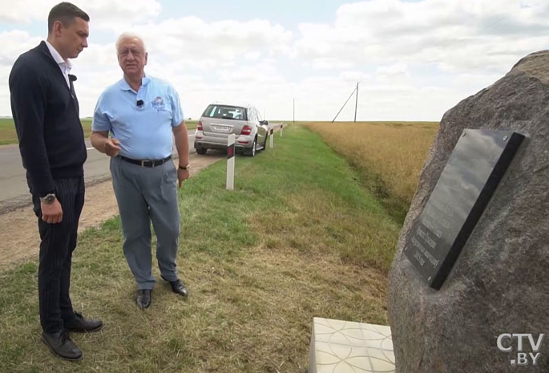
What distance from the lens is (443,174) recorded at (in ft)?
6.13

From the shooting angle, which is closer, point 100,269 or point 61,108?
point 61,108

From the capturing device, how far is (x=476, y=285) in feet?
4.52

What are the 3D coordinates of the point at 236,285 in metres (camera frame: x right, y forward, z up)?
(-0.31, 3.27, -0.80)

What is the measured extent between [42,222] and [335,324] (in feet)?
5.89

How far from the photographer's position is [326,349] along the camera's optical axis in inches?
87.8

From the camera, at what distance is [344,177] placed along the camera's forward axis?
10102 millimetres

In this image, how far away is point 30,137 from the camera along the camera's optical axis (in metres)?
1.95

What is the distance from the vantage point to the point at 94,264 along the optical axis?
3382 mm

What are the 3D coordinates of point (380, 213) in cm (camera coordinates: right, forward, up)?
(172, 652, -44)

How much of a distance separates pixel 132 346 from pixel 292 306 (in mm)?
1172

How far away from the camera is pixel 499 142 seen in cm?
152

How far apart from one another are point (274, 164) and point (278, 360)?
7799 mm

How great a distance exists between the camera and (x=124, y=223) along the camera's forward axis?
9.43 ft

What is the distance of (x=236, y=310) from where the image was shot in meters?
2.89

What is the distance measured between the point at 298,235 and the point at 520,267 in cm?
333

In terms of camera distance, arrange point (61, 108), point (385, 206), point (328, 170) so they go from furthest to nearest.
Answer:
point (328, 170) > point (385, 206) > point (61, 108)

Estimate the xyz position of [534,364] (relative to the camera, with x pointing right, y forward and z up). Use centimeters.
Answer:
(78, 120, -53)

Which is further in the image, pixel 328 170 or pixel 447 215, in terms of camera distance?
pixel 328 170

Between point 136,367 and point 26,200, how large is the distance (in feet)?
15.3

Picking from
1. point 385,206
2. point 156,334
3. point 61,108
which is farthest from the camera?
point 385,206

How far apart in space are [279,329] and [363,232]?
2.55m

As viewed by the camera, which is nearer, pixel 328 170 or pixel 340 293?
pixel 340 293
